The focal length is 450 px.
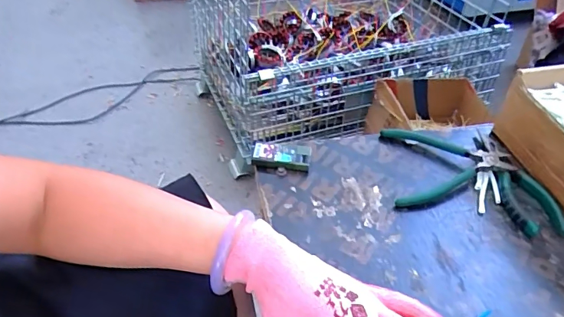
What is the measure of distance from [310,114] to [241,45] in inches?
10.03

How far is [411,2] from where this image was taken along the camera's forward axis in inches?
62.35

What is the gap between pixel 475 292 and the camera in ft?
1.360

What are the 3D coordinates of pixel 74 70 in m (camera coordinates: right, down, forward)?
(-0.870, -0.368, 1.869)

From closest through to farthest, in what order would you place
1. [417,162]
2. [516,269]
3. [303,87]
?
[516,269] < [417,162] < [303,87]

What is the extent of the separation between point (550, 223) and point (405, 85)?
2.349ft

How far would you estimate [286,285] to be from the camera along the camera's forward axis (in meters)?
0.322

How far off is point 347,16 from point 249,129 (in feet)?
2.334

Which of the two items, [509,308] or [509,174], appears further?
[509,174]

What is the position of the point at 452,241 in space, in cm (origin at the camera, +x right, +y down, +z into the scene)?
(17.3, 8.4, 45.2)

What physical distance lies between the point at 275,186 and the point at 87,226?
0.205 meters

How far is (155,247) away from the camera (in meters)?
0.360

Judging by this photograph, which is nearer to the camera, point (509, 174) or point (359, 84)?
point (509, 174)

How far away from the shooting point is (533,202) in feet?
1.623

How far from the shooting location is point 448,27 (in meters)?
1.473

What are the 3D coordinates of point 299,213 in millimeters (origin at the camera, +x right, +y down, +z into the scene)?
(18, 58, 472)

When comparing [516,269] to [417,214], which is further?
[417,214]

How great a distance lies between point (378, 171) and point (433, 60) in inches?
33.55

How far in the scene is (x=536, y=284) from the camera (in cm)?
42.1

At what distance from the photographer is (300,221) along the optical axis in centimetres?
46.3

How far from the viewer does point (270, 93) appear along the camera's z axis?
1094 mm

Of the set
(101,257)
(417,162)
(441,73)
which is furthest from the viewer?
(441,73)

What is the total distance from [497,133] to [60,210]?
0.503 meters
